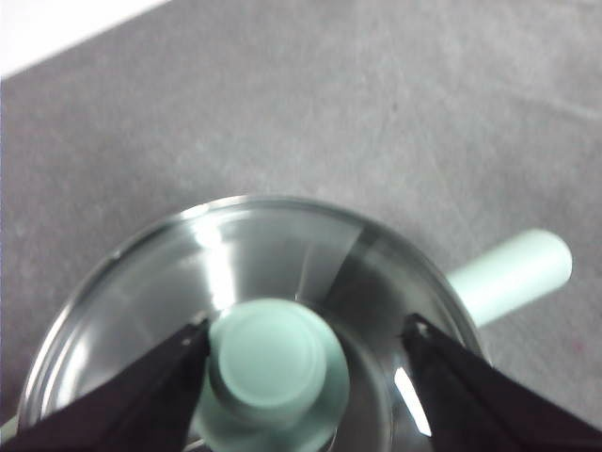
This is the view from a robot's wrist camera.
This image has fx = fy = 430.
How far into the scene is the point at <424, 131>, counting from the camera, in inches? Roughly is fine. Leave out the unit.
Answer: 16
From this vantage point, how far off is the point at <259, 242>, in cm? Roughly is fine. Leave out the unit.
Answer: 18
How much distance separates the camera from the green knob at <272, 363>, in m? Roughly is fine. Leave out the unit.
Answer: 0.11
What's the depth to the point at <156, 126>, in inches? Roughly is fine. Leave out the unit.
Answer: 15
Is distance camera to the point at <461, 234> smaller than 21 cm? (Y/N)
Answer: N
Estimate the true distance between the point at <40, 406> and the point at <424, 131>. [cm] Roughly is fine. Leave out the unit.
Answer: 36
